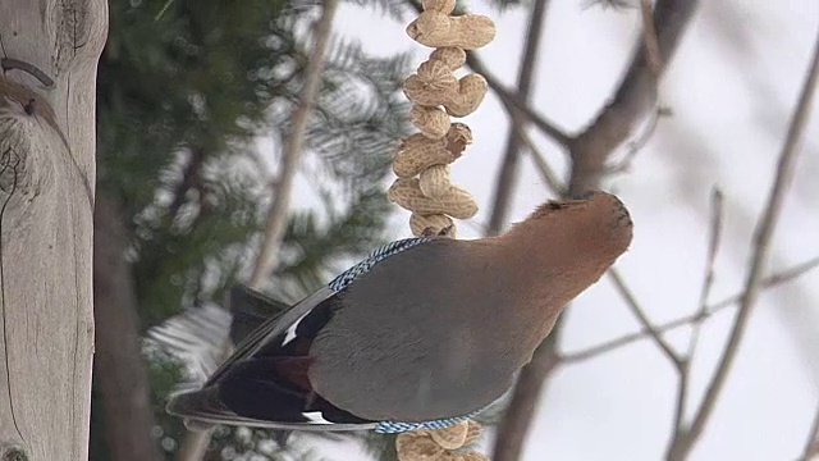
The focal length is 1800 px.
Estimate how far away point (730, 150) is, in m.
1.304
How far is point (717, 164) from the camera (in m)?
1.275
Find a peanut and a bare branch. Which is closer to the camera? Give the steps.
Peanut: pixel (429, 205), depth ≈ 79.0 cm
Bare branch: pixel (700, 314), depth ≈ 100.5 cm
Compare the depths: 79.0 < 100.5
Answer: peanut
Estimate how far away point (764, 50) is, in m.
1.282
